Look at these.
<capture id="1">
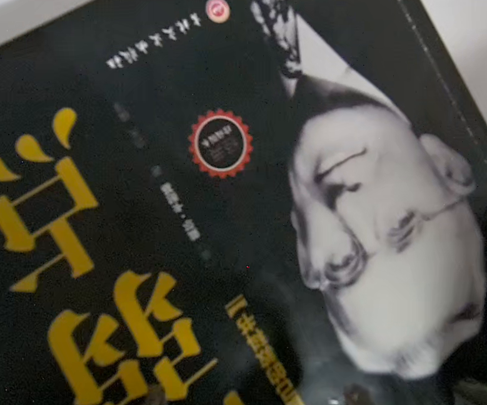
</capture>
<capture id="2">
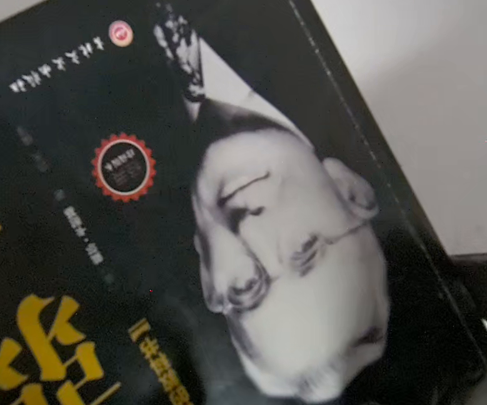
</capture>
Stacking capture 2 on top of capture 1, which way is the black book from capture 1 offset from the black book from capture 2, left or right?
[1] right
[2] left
[1] right
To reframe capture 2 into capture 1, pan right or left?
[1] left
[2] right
[1] left
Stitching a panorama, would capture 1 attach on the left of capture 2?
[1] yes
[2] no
[1] yes
